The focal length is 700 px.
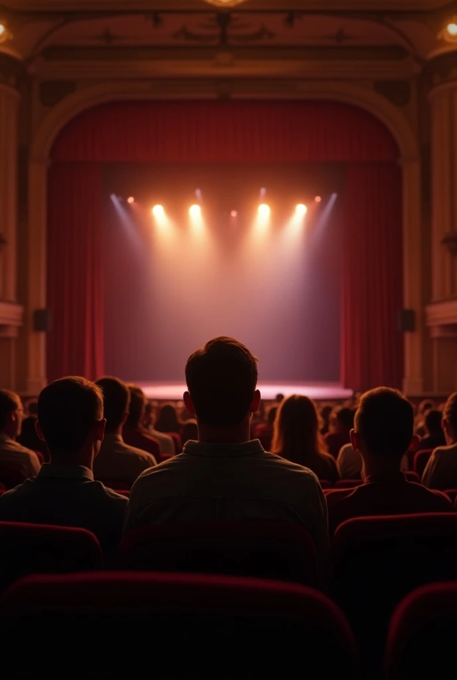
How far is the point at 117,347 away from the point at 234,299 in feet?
9.97

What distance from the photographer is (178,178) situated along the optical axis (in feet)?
46.7

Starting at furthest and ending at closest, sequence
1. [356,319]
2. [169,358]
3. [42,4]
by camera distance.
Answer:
[169,358]
[356,319]
[42,4]

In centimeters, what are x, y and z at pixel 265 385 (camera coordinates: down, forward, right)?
(105, 1609, 85)

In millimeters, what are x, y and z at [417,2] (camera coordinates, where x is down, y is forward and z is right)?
(-5300, 10953, 2966)

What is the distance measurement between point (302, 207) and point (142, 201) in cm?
356

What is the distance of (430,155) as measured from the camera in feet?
41.2

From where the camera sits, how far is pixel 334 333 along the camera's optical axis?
1680 cm

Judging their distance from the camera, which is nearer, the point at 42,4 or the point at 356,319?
the point at 42,4

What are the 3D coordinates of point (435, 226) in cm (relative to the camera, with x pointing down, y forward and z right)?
(-201, 1236, 366)

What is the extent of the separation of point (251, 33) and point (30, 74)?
3980mm

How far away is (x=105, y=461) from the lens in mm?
3213

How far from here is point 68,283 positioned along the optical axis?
43.8ft

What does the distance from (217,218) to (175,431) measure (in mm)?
10297

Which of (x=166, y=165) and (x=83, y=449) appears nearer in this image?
(x=83, y=449)

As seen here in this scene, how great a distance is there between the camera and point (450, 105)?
39.2ft

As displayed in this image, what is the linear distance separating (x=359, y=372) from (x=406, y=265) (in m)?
2.31

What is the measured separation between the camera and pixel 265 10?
36.9 feet

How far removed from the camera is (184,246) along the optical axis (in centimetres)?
1645

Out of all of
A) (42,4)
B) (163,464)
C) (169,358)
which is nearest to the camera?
(163,464)

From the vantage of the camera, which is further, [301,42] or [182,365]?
[182,365]

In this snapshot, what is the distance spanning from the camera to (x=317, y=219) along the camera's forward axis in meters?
15.9

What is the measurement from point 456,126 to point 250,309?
6644 mm
